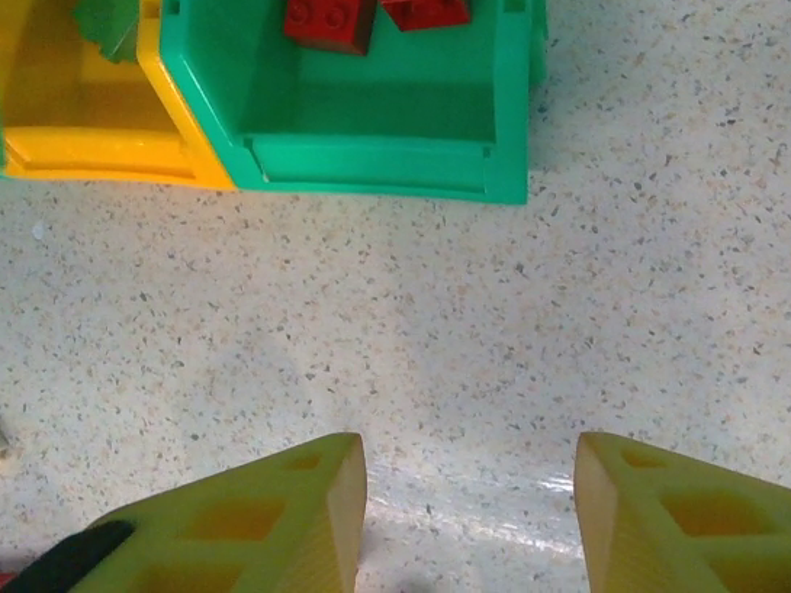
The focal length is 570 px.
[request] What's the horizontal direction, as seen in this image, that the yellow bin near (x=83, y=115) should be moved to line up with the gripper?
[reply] right
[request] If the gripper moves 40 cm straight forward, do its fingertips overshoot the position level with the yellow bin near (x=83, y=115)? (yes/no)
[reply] Yes
